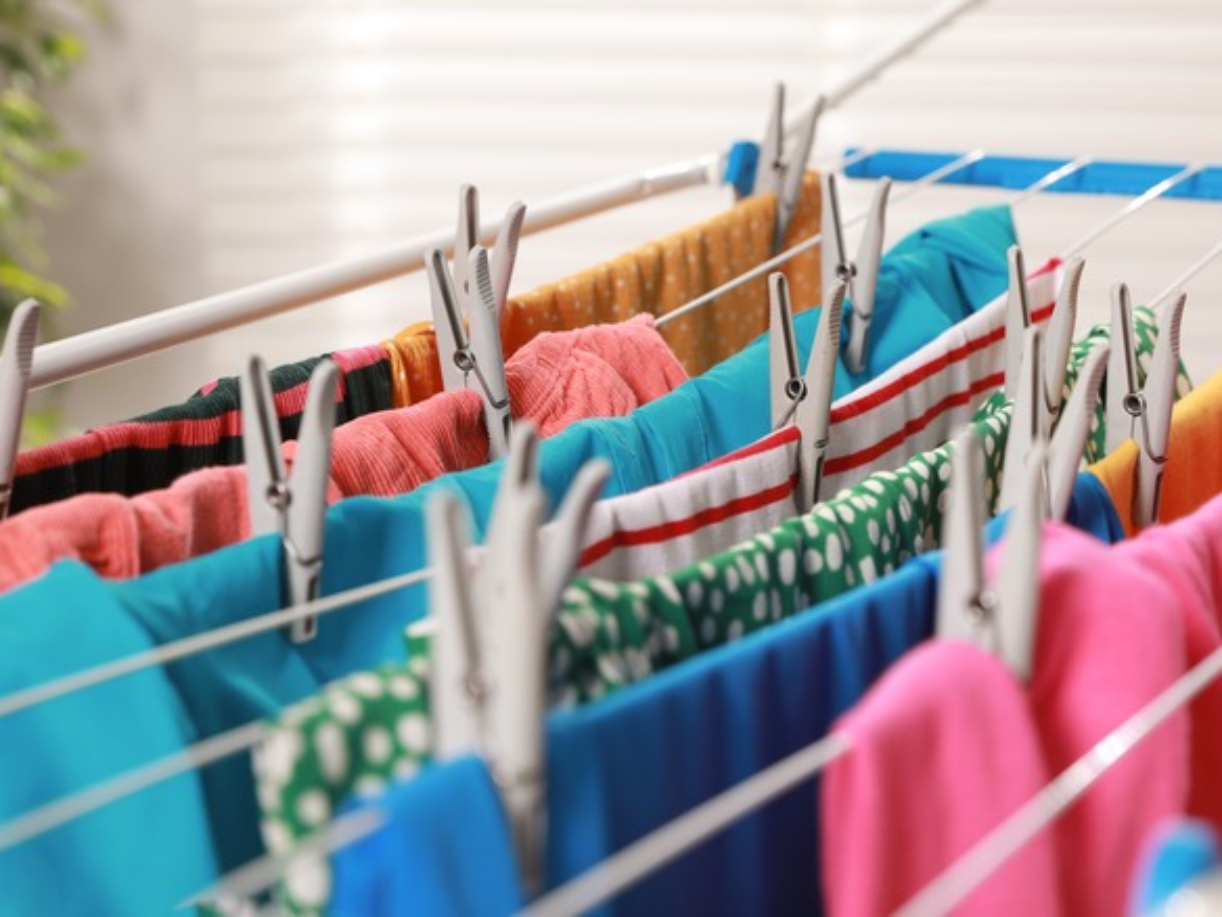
Checking the red and white striped fabric at <848, 461> against the green polka dot fabric at <624, 635>, the farther from the camera turns out to be the red and white striped fabric.
The green polka dot fabric at <624, 635> and the red and white striped fabric at <848, 461> are 24 centimeters apart.
